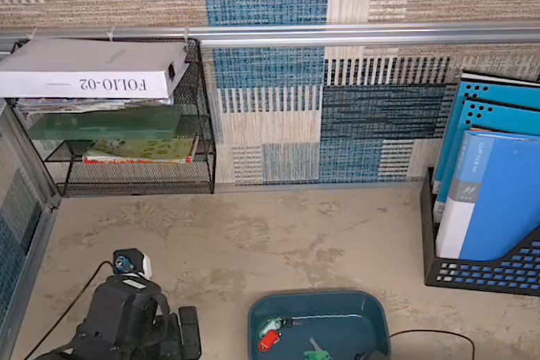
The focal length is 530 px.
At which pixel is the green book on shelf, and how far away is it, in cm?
(155, 121), 104.6 cm
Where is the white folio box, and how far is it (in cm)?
(107, 66), 83.0 cm
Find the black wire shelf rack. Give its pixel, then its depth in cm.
(88, 146), 102.0 cm
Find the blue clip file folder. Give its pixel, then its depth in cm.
(508, 186), 89.1 cm
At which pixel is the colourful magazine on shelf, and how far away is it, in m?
(146, 149), 1.022 m
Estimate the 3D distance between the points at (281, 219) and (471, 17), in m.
0.548
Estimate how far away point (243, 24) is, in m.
0.961
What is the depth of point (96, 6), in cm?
92.6
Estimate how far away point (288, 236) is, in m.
1.145
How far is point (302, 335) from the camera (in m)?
0.987
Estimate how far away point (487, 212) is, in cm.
93.6
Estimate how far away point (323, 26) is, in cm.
96.7
